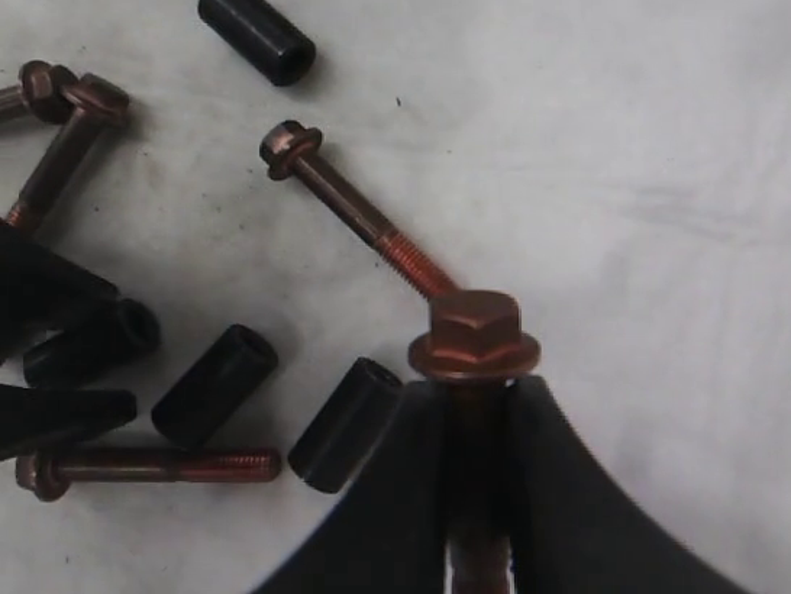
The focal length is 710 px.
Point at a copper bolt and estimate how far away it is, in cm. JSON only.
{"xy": [102, 105], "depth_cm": 21.5}
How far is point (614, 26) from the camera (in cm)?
20.9
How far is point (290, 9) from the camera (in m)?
0.223
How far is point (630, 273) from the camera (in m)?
0.200
